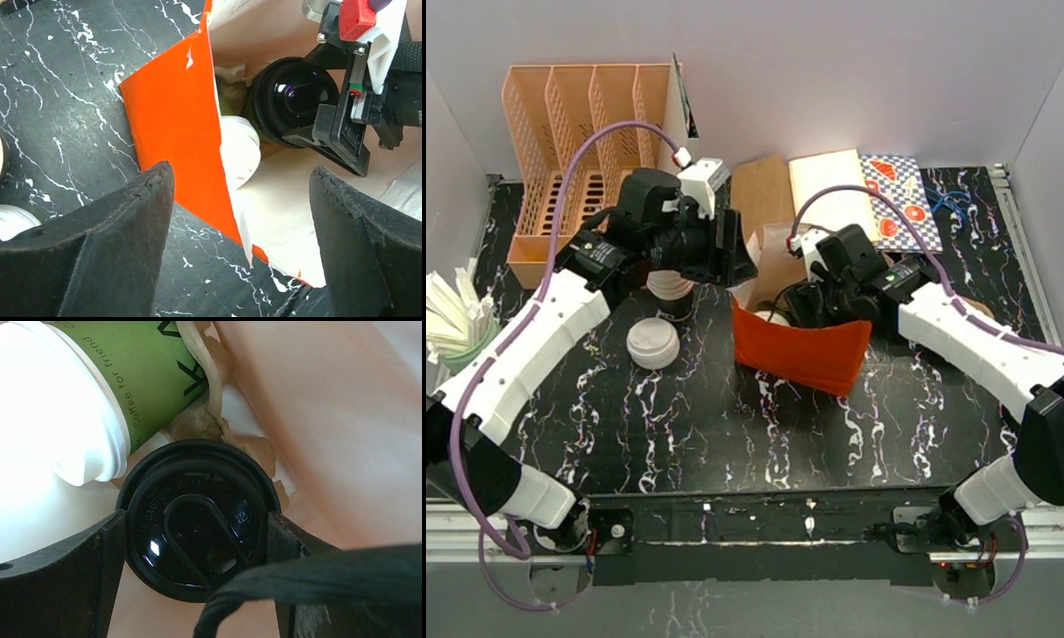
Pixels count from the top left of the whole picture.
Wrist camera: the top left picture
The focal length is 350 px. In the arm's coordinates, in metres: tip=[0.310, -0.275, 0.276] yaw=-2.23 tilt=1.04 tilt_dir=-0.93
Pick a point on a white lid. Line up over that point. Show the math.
White lid: at (240, 151)
Going straight down, the gripper lands at: (142, 165)
Offset right in the image: about 0.066 m
Offset up in the image: about 0.012 m
Image right, in the arm's axes = (cos(yaw), sin(yaw)) = (cos(-2.23), sin(-2.23)) = (-0.612, -0.790)
Image up, in the arm's axes = (-sin(yaw), cos(yaw)) = (0.790, -0.612)
Move = offset right * image right + offset up * image up = 0.066 * (-0.612, -0.790) + 0.012 * (0.790, -0.612) = (-0.031, -0.059) m
Target = tip + move = (0.310, -0.275) + (-0.031, -0.059) = (0.279, -0.334) m
Distance to move = sqrt((-0.031)^2 + (-0.059)^2) = 0.067 m
Lined up before moving (within 0.02 m)? 0.067 >= 0.02, so no
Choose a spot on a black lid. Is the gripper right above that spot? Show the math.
Black lid: at (293, 94)
Going straight down, the gripper lands at: (142, 165)
Offset right in the image: about 0.113 m
Offset up in the image: about 0.065 m
Image right, in the arm's axes = (cos(yaw), sin(yaw)) = (cos(-2.23), sin(-2.23)) = (-0.612, -0.790)
Image up, in the arm's axes = (-sin(yaw), cos(yaw)) = (0.790, -0.612)
Move = offset right * image right + offset up * image up = 0.113 * (-0.612, -0.790) + 0.065 * (0.790, -0.612) = (-0.018, -0.129) m
Target = tip + move = (0.310, -0.275) + (-0.018, -0.129) = (0.292, -0.404) m
Distance to move = sqrt((-0.018)^2 + (-0.129)^2) = 0.130 m
Lined up (within 0.02 m)? 0.130 >= 0.02, so no
